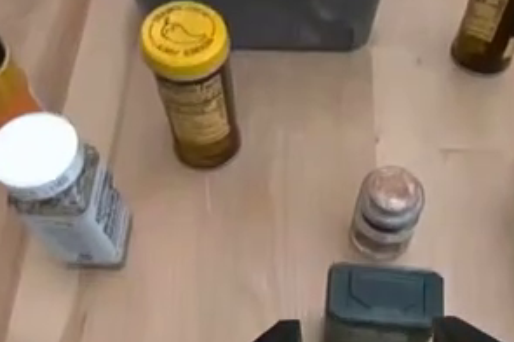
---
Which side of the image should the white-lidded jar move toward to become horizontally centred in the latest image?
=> right
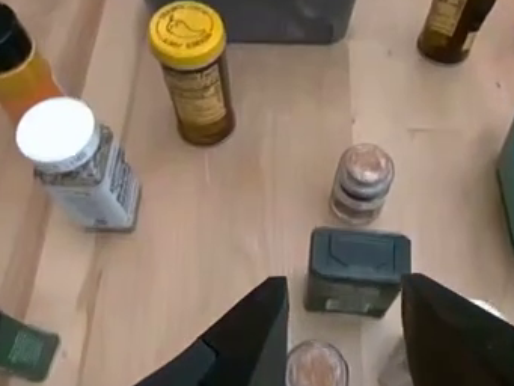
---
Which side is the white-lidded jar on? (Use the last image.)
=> left
